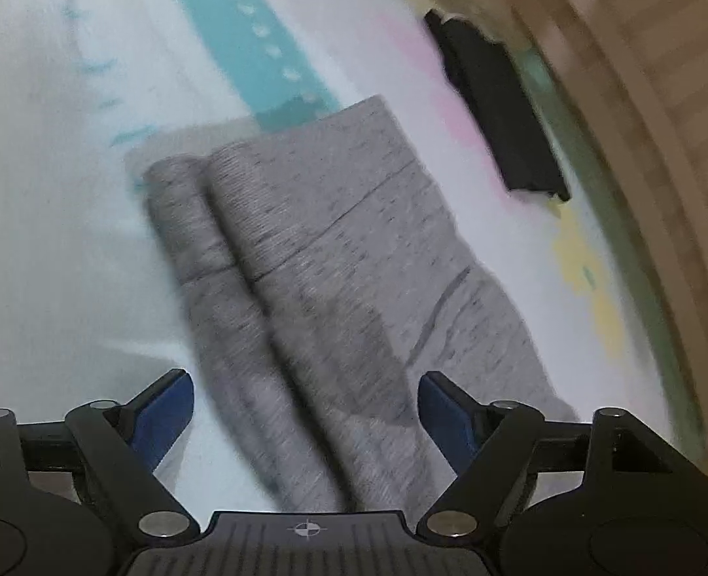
### is the point at column 86, row 62 closer than 28 centimetres to the camera
Answer yes or no.
Yes

### Estimate depth: the point at column 459, row 508. Measure in cm. Round it.
About 7 centimetres

### Distance between the point at column 86, row 62 and the point at column 551, row 253 please
Measure in cm. Round it.
About 49 centimetres

### Depth check: is the point at column 66, row 506 in front of the point at column 427, row 35 from the camera's point of view? Answer yes or no.
Yes

### The point at column 235, row 41 — depth in cm? Round it.
About 24 centimetres

### Please report the distance between the lens and the point at column 551, row 253. Measure in cm. Round it.
About 52 centimetres

### I'd like the distance from the camera to the point at column 684, row 401. Measure in cm. Round it.
About 112 centimetres

### I'm wondering how far the point at column 427, row 35 is from the point at column 684, row 401. Measure in cm. Round it.
About 120 centimetres

